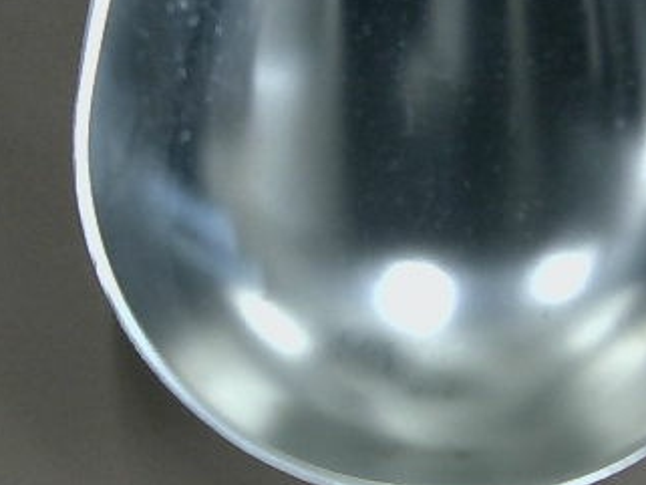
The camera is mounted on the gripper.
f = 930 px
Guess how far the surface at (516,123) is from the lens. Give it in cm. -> Its depth is about 14.3 cm.
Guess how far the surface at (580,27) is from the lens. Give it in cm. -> Its depth is about 14.5 cm.
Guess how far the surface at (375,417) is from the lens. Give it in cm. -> Its depth is about 13.1 cm.
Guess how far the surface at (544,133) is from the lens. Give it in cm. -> Its depth is about 14.3 cm.
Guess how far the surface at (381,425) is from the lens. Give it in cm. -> Its depth is about 13.0 cm.
